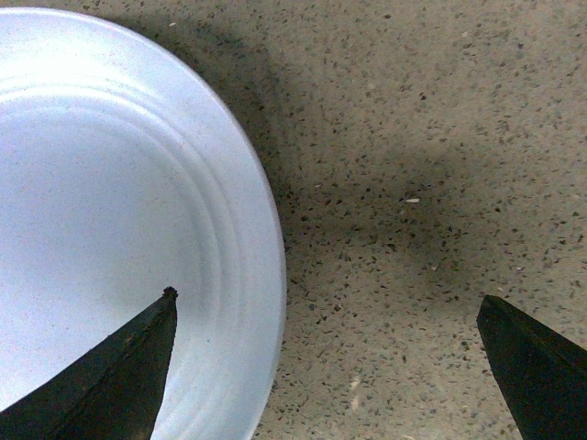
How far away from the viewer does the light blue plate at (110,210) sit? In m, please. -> about 0.154 metres
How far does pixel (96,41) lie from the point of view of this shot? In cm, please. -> about 14.7 centimetres
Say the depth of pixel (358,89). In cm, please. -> about 16.4 centimetres
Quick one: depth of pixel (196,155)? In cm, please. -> about 14.6 centimetres
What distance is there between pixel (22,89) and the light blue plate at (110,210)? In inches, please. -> about 2.6 inches
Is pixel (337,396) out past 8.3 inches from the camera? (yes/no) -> no
